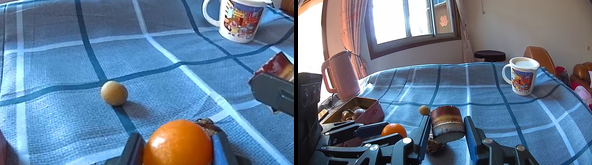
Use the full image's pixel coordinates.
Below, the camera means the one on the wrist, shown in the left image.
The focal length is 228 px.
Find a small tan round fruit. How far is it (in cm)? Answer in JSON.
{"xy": [114, 93], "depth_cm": 22.1}
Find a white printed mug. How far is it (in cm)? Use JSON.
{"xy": [239, 13], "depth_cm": 38.4}
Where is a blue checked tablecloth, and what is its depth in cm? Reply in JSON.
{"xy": [65, 58], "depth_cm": 28.9}
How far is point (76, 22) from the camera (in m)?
0.336
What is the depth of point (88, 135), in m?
0.190
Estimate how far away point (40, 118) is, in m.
0.197
